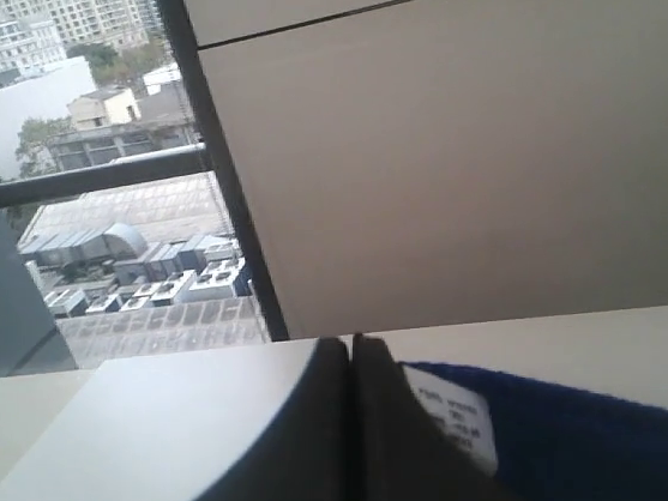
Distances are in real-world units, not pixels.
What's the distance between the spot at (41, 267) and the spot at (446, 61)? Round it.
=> 50 in.
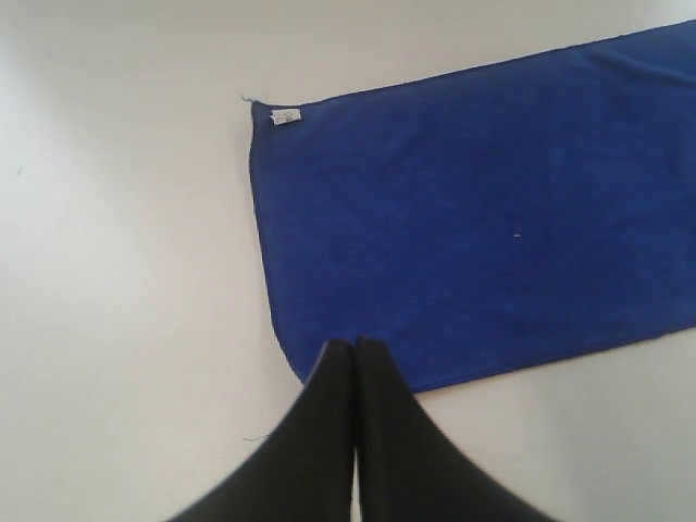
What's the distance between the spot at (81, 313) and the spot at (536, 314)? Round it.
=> 13 in.
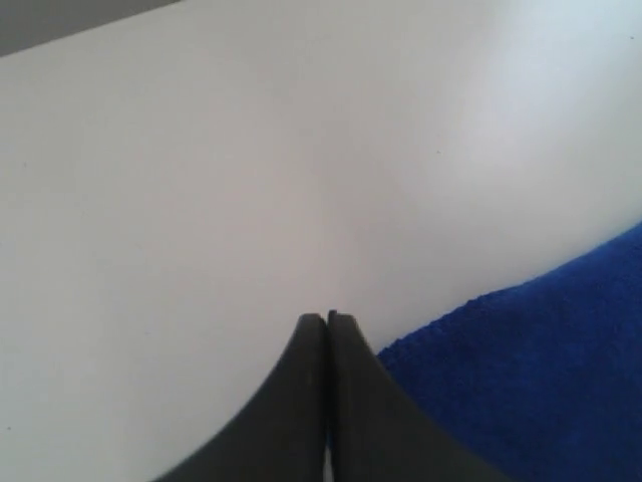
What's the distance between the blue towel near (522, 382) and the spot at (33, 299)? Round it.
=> 7 in.
